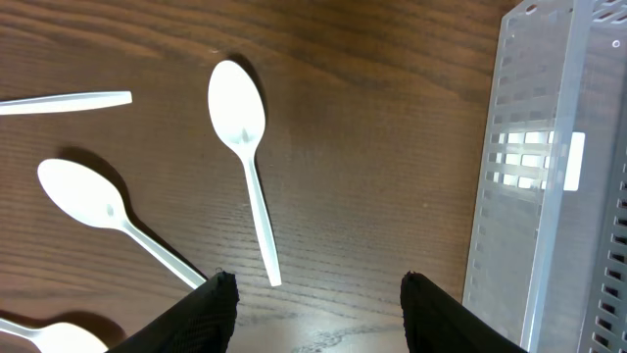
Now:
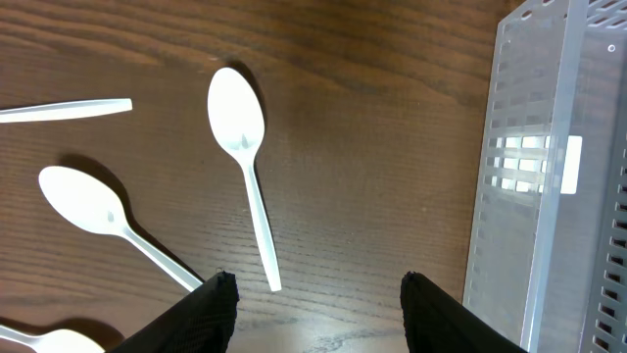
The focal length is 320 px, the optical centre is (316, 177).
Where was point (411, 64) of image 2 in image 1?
[414, 58]
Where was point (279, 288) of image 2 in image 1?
[279, 283]
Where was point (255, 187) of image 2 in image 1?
[255, 182]
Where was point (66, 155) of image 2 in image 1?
[65, 148]
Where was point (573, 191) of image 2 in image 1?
[575, 188]
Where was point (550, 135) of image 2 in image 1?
[553, 131]
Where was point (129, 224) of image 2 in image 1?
[129, 217]
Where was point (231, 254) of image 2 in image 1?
[231, 249]
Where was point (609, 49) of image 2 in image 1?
[614, 45]
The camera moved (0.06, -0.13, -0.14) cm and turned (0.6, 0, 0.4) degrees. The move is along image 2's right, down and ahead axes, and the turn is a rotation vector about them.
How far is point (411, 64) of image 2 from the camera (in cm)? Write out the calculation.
In image 1: (414, 58)
Lens distortion: small
With the camera's turn undone = (414, 58) rotated by (-0.6, 0, -0.4) degrees = (413, 61)
Parallax in y = 61 - 64 = -3 px, too small to triangulate
Estimated depth ≈ 23.6 cm
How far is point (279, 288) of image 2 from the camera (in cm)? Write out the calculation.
In image 1: (279, 283)
Lens distortion: small
With the camera's turn undone = (279, 283) rotated by (-0.6, 0, -0.4) degrees = (280, 287)
Parallax in x = 280 - 279 = 1 px, too small to triangulate
Estimated depth ≈ 25.0 cm
